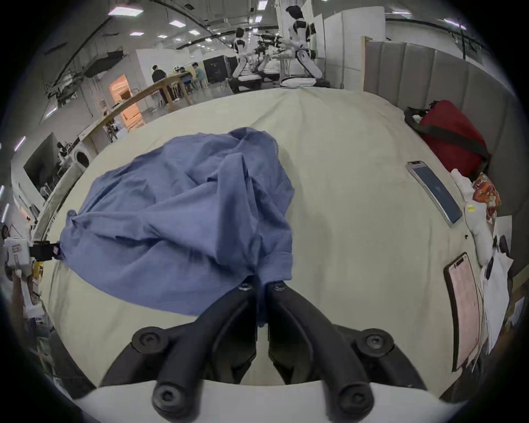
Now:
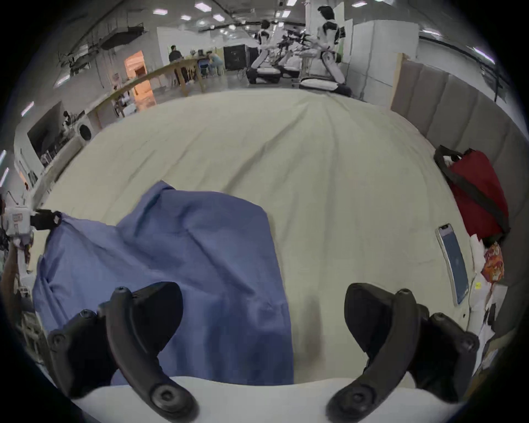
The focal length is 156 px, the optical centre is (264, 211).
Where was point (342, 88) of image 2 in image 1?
[320, 82]
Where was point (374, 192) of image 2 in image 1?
[337, 142]
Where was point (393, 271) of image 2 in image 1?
[361, 187]
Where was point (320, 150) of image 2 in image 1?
[291, 124]
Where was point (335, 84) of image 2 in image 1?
[314, 80]
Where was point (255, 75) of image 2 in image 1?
[237, 84]
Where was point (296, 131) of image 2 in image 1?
[272, 116]
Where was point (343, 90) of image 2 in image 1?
[321, 84]
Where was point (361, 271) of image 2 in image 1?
[329, 187]
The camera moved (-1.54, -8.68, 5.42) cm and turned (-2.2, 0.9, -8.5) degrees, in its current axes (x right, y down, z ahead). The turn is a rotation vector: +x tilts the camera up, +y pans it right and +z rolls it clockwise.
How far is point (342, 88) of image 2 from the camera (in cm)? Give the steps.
Match in image 1: (320, 82)
Lens distortion: too large to triangulate
Depth by eye: about 142.6 cm
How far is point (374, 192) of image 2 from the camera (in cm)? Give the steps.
Match in image 1: (337, 142)
Lens distortion: too large to triangulate
Depth by eye: about 19.5 cm
